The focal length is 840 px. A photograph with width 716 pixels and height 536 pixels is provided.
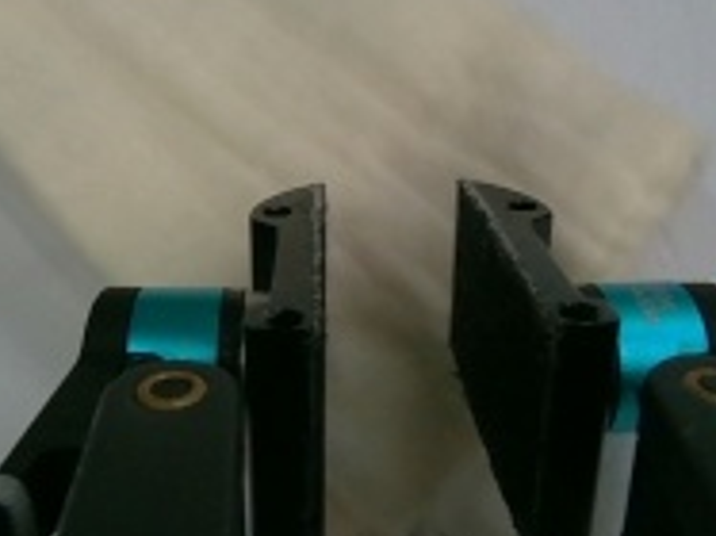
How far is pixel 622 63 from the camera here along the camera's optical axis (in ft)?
0.443

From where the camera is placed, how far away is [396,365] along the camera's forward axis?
0.330 ft

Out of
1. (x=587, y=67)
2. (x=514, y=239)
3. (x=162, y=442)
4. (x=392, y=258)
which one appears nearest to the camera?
(x=162, y=442)

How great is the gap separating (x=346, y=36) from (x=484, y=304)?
0.057 meters

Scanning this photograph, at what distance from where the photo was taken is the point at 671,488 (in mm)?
64

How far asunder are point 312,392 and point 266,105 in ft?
0.199

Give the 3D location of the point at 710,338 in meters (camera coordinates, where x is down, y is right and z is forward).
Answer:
(0.006, 0.031, 0.077)

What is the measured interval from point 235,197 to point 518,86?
4.4 centimetres

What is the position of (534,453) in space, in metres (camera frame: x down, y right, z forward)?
(0.016, 0.016, 0.076)

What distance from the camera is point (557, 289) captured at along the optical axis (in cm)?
7.6

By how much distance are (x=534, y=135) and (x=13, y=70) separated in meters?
0.085

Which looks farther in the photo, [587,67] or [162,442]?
[587,67]

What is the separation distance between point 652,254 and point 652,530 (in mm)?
47

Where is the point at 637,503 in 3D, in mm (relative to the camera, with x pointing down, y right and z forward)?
(19, 23, 71)

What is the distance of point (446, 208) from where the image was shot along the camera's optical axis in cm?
11.1

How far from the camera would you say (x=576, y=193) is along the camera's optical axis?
0.362ft

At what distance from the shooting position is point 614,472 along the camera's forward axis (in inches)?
3.58

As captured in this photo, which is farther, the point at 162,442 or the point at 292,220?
the point at 292,220

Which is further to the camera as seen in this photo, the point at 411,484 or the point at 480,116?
the point at 480,116

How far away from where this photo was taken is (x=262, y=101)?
0.122 metres

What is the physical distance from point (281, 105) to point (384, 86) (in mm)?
15

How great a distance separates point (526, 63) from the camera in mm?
123

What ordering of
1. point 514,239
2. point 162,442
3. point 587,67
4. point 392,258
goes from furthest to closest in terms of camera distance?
point 587,67 > point 392,258 > point 514,239 > point 162,442
